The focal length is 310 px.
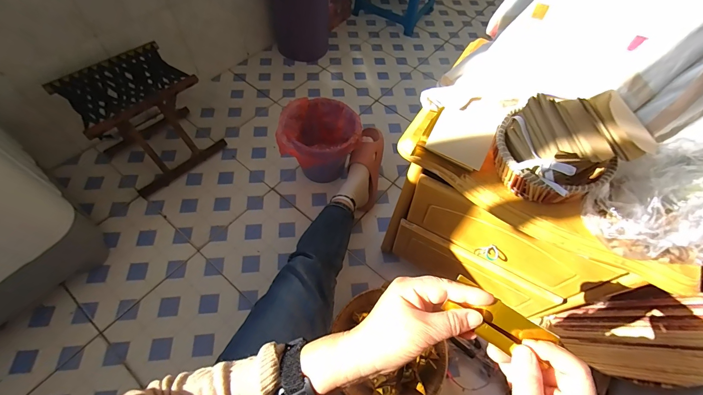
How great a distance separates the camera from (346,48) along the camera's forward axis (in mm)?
1561

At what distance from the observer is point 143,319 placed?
2.778 ft

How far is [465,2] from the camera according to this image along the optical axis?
1.852 metres

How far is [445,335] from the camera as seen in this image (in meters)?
0.270

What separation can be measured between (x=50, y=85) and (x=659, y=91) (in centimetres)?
137.8

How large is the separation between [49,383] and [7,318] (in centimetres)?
19.6

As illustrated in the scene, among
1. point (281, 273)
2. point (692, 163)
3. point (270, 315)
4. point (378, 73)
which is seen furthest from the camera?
point (378, 73)

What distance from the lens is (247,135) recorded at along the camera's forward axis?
3.981ft

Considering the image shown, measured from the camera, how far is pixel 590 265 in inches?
21.25

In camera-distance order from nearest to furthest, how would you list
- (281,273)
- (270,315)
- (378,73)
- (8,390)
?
(270,315) < (281,273) < (8,390) < (378,73)

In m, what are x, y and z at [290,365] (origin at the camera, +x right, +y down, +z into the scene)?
(-0.057, 0.157, 0.286)

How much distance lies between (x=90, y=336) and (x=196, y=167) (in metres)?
0.580

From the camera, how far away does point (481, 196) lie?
1.665 ft

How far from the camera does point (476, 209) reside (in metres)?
0.574

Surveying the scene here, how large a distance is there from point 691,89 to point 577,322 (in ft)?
1.711

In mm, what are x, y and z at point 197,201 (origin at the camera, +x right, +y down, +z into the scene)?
(-523, 12, 1046)

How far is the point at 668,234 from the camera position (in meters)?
0.403

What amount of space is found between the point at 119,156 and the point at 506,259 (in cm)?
129.6

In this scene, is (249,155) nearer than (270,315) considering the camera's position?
No

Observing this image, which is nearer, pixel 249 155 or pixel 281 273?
pixel 281 273

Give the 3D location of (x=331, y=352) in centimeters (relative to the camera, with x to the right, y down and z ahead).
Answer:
(-1.9, 14.5, 28.7)

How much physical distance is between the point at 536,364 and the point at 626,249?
31.8 cm

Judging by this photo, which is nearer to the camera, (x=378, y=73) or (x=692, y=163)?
(x=692, y=163)
